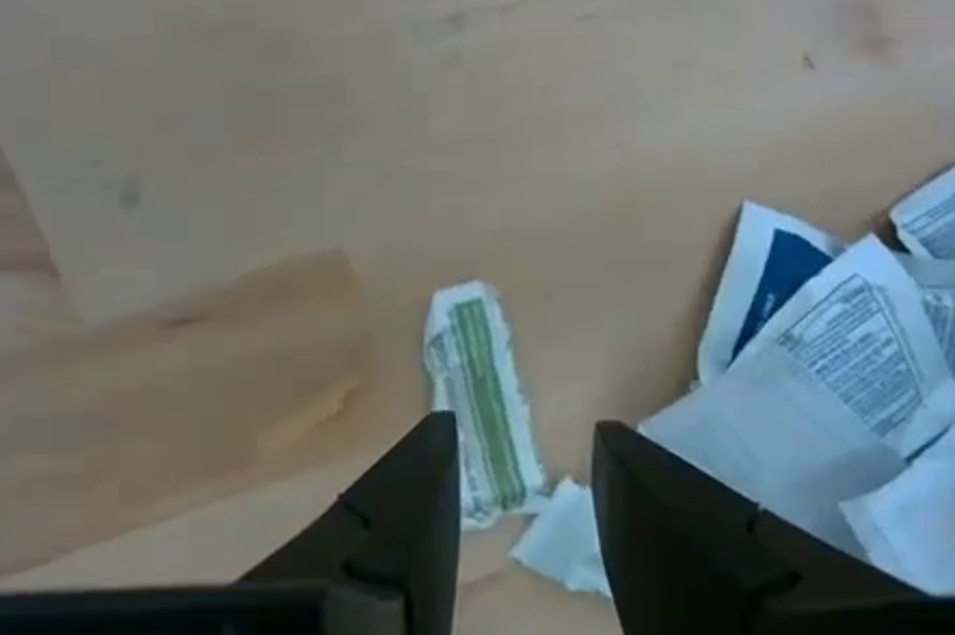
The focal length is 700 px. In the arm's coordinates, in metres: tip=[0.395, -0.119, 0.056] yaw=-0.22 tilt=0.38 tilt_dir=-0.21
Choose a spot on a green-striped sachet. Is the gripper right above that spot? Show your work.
Green-striped sachet: at (482, 400)
Spot straight below the gripper: (446, 354)
Gap right in the image ≈ 0.008 m
Gap up in the image ≈ -0.012 m
Image right, in the arm's axes = (cos(yaw), sin(yaw)) = (cos(-0.22), sin(-0.22)) = (0.976, -0.218)
Image up, in the arm's axes = (-sin(yaw), cos(yaw)) = (0.218, 0.976)
Move = gap right * image right + gap up * image up = 0.008 * (0.976, -0.218) + (-0.012) * (0.218, 0.976) = (0.005, -0.013) m
Target = tip + move = (0.395, -0.119) + (0.005, -0.013) = (0.400, -0.132) m
Length of the move = sqrt(0.005^2 + (-0.013)^2) = 0.014 m
Lined up (within 0.02 m)? 0.014 < 0.02, so yes
